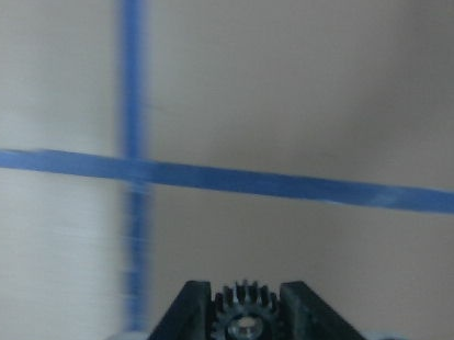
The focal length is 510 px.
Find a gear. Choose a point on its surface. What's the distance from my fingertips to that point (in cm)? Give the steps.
Where the fingertips would meet: pixel (244, 306), depth ~ 16.0 cm
Gear: pixel (247, 329), depth ~ 13.0 cm
Ahead = object depth - fingertip depth = 13.0 - 16.0 = -3.0 cm
Right of the fingertips ~ -0.2 cm
Down from the fingertips ~ -0.5 cm
Distance = sqrt(ahead**2 + right**2 + down**2) = sqrt((-3.0)**2 + (-0.2)**2 + (-0.5)**2) = 3.0 cm
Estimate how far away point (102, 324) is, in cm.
23.4
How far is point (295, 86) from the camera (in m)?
0.203
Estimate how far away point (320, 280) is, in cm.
22.1
